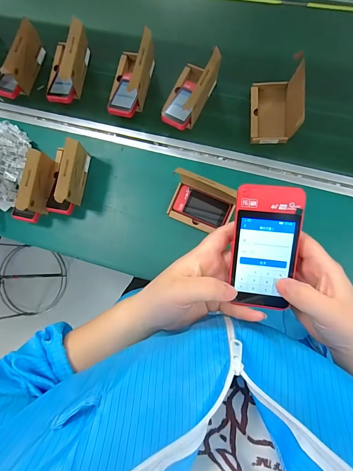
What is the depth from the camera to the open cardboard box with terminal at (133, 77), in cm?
70.9
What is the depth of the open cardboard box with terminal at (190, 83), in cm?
68.3
